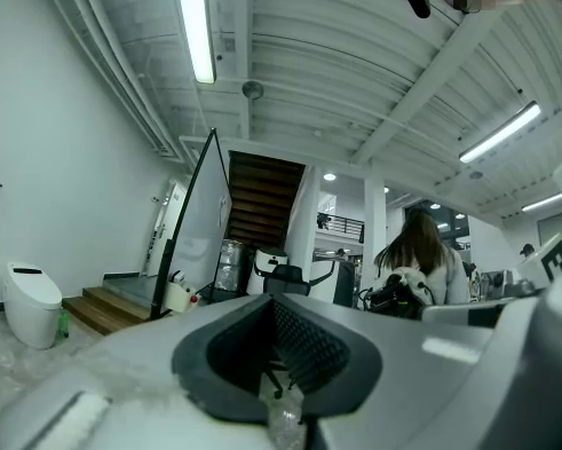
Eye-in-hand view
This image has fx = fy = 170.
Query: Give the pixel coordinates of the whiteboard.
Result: <195, 223>
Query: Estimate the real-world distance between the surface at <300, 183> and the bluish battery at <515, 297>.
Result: This photo doesn't show any bluish battery.
